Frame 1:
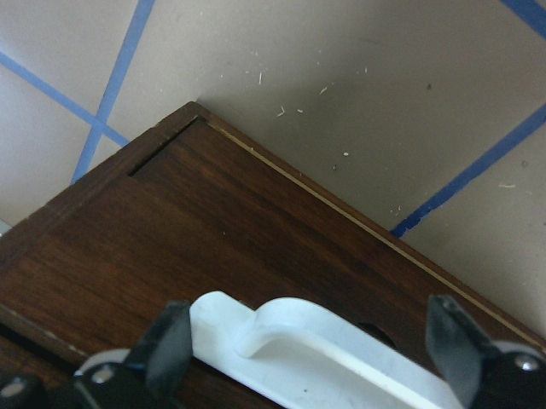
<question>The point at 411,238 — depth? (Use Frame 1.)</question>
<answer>about 304 mm</answer>
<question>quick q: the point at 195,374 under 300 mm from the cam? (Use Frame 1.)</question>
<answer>yes</answer>
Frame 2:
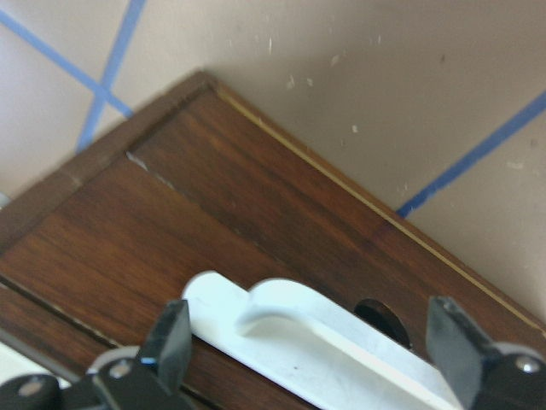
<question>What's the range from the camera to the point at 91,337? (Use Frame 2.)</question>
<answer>about 135 mm</answer>
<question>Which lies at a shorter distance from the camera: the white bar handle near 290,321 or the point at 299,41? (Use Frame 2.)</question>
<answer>the white bar handle near 290,321</answer>
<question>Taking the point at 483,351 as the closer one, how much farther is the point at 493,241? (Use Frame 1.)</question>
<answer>about 182 mm</answer>
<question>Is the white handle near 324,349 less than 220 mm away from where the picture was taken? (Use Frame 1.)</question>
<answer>yes</answer>
